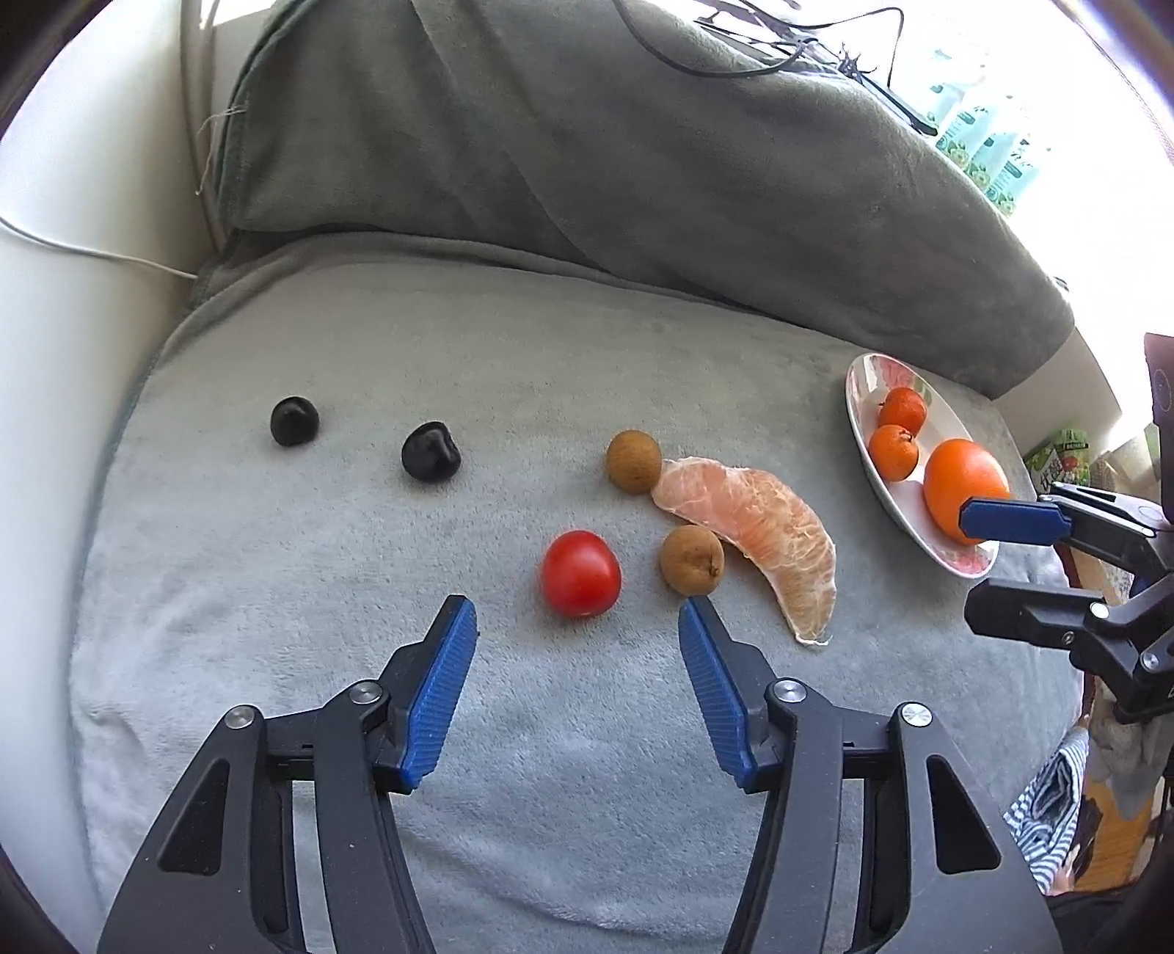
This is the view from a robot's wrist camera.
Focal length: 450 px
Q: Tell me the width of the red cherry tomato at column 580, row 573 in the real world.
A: 2.8 cm
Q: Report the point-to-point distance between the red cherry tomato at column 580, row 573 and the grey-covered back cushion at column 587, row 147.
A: 20.4 cm or so.
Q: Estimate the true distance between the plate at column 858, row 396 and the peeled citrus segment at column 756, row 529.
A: 14.4 cm or so.
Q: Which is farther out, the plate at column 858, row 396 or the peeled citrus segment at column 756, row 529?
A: I think the plate.
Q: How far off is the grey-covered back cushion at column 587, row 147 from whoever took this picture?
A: Close to 18.2 cm.
